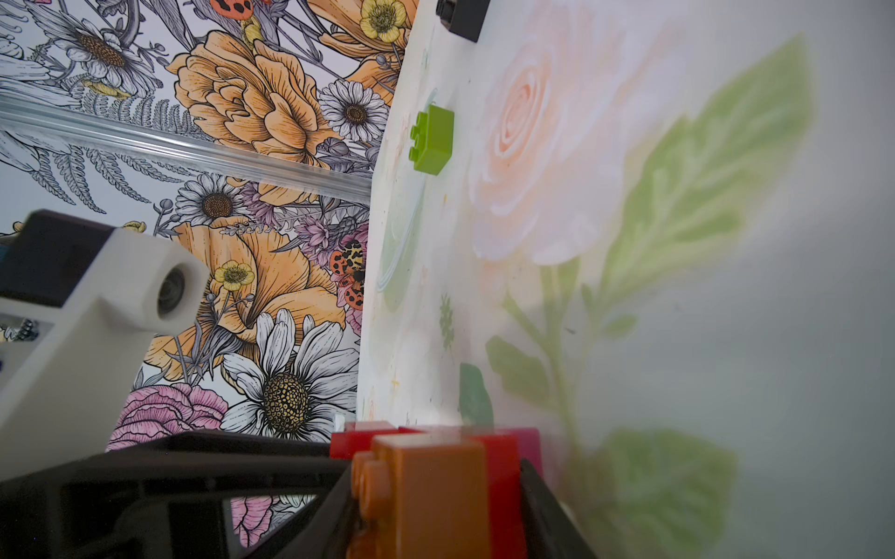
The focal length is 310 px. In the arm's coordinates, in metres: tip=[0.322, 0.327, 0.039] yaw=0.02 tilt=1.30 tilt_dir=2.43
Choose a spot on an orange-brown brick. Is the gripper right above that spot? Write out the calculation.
Orange-brown brick: pixel (430, 488)
Going straight down, the gripper lands at: (540, 460)
Error right in the image ~ 0.027 m, after correcting for the viewing angle (in raw pixels, the point is left of the landing spot)
Error up in the image ~ 0.004 m
Image right, in the arm's axes = (cos(yaw), sin(yaw)) = (cos(0.02), sin(0.02)) = (1.000, 0.020)
Image up, in the arm's axes = (-sin(yaw), cos(yaw)) = (-0.020, 1.000)
Move = error right * image right + error up * image up = 0.027 * (1.000, 0.020) + 0.004 * (-0.020, 1.000) = (0.027, 0.005) m
Target = tip + move = (0.322, 0.327) + (0.027, 0.005) = (0.349, 0.332) m
Length of the move = sqrt(0.027**2 + 0.005**2) = 0.027 m
Lined up (within 0.02 m)? 0.027 >= 0.02, so no
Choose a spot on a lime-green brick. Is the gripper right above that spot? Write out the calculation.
Lime-green brick: pixel (433, 140)
Going straight down, the gripper lands at: (540, 460)
Error right in the image ~ -0.084 m
Error up in the image ~ 0.175 m
Image right, in the arm's axes = (cos(yaw), sin(yaw)) = (cos(0.02), sin(0.02)) = (1.000, 0.020)
Image up, in the arm's axes = (-sin(yaw), cos(yaw)) = (-0.020, 1.000)
Move = error right * image right + error up * image up = -0.084 * (1.000, 0.020) + 0.175 * (-0.020, 1.000) = (-0.088, 0.173) m
Target = tip + move = (0.322, 0.327) + (-0.088, 0.173) = (0.234, 0.500) m
Length of the move = sqrt((-0.088)**2 + 0.173**2) = 0.194 m
Lined up (within 0.02 m)? 0.194 >= 0.02, so no
